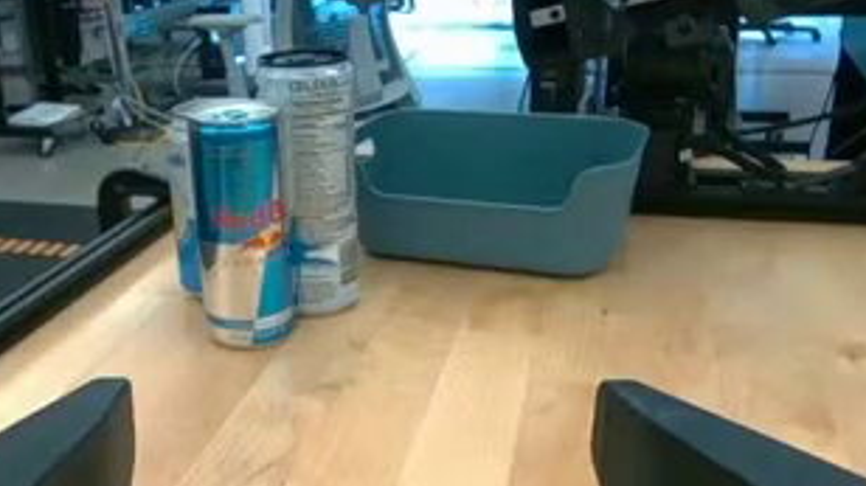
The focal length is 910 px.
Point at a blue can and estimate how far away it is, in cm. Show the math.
Location: (231, 125)
Edge pixels: (228, 99), (254, 347)
Apparent size = √((254 - 228)² + (347 - 99)²) = 249 px
Physical size ≈ 15.4 cm
Distance = focal length · physical size / apparent size = 910 · 15.4 / 249 = 56.3 cm
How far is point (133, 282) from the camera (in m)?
0.68
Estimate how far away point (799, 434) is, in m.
0.45
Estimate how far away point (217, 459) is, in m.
0.46
